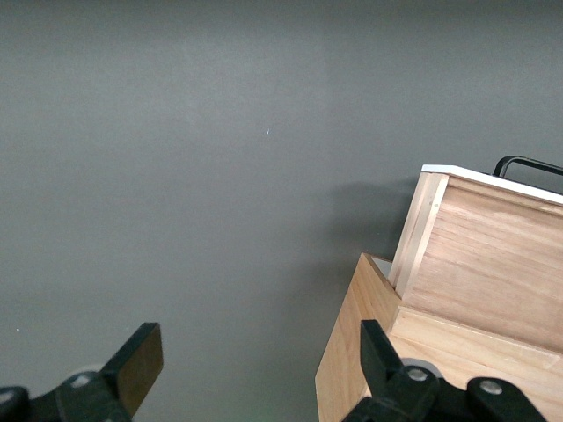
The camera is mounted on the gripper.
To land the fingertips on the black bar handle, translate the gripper 27.4 cm to the right, 10.4 cm up and 24.9 cm forward.
